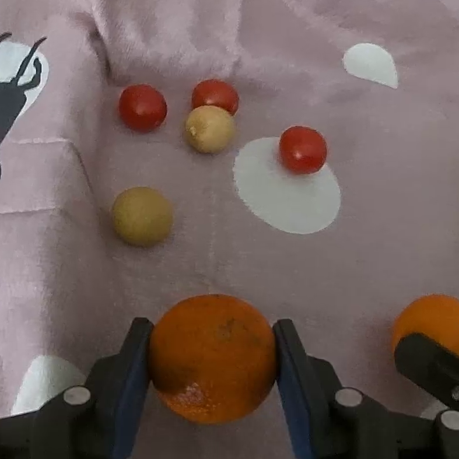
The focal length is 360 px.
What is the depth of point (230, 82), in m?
0.213
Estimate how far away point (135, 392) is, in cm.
8.5
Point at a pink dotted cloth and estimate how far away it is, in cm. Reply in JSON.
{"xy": [412, 11], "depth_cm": 24.1}
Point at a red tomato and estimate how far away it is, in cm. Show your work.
Pixel: (302, 148)
Endpoints: (302, 126), (302, 174)
Span in pixels = 174 − 126 = 48 px
Actual span ≈ 2.8 cm
Depth = focal length × actual span ÷ span in pixels = 360 × 2.8 ÷ 48 = 21.0 cm
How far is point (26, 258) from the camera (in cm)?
11.7
